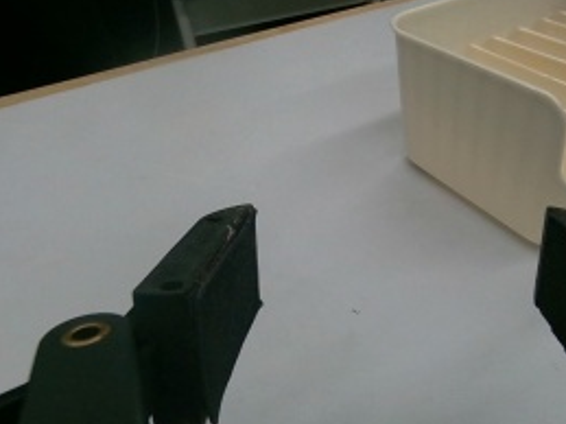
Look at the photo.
Comparing the tray at (481, 114) with pixel (280, 60), the nearer to the camera is the tray at (481, 114).
Measured from the camera, pixel (344, 254) is 25.7cm away.
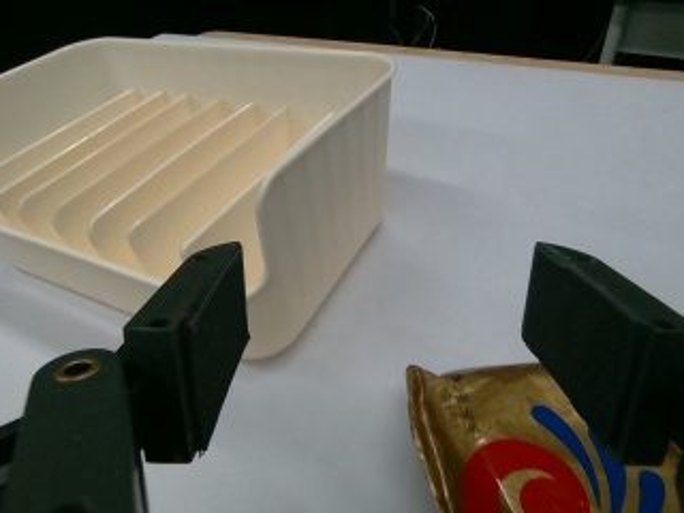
Comparing pixel (195, 400) with the packet at (535, 460), the nearer to the camera is pixel (195, 400).
Measured from the camera, pixel (548, 407) is 15.0cm away.
